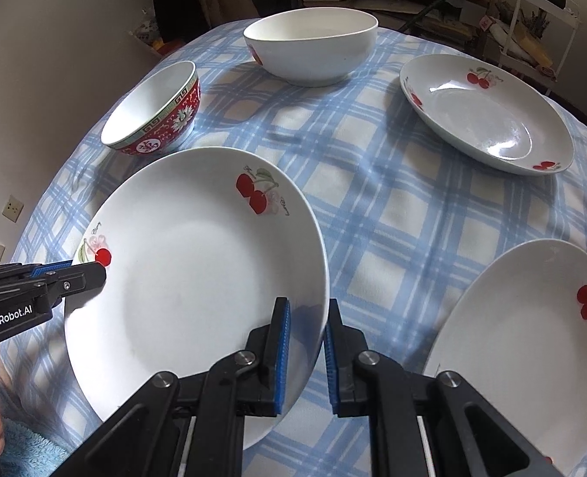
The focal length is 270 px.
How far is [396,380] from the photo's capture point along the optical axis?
65mm

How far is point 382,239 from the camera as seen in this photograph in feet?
0.536

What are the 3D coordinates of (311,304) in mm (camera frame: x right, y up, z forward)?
(8, -30, 119)

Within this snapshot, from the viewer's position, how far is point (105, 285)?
0.160 m

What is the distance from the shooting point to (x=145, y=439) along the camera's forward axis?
44mm

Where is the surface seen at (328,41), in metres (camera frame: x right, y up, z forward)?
(0.027, 0.160, 0.173)

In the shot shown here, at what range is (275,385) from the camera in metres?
0.071

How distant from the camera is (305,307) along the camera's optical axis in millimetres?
123

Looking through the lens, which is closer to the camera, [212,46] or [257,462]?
[257,462]

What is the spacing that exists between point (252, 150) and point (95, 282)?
0.521 feet

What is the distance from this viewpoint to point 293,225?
0.138 m

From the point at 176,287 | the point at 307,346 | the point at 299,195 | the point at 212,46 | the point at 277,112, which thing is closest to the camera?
the point at 307,346

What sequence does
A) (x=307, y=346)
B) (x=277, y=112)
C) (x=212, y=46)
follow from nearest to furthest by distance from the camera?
(x=307, y=346) < (x=277, y=112) < (x=212, y=46)

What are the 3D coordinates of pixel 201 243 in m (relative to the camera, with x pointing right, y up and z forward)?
(-0.060, -0.003, 0.167)

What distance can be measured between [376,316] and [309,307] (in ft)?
0.168

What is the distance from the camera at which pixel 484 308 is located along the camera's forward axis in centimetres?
12.9

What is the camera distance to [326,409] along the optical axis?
13.4 cm

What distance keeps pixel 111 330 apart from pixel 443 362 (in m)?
0.215

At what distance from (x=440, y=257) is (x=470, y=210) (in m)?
0.043

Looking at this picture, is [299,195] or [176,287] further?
[176,287]

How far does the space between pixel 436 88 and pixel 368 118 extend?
10.5 cm

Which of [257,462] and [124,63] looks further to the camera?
[124,63]

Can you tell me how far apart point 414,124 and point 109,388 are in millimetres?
304
